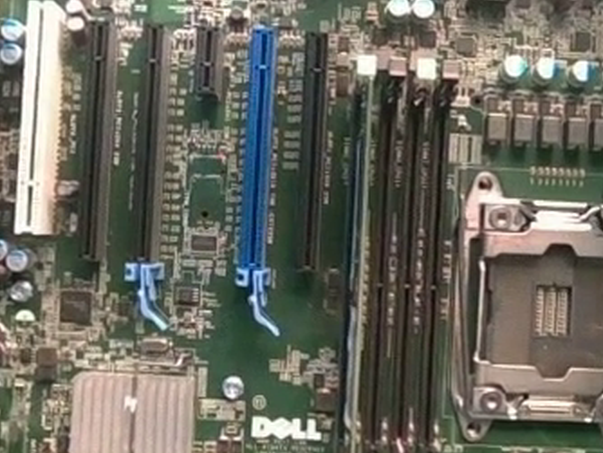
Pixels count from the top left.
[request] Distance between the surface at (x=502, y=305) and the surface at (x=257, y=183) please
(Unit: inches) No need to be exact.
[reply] Estimated: 4 inches.
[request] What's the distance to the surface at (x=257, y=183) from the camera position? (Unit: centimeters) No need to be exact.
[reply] That's 27 centimeters.
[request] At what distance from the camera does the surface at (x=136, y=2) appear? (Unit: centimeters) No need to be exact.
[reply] 28 centimeters or so.
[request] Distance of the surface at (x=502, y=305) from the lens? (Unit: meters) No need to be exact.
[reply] Looks like 0.27 meters.
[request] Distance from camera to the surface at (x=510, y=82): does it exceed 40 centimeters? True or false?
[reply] False.
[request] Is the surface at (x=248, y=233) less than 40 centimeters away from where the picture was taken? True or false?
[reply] True.
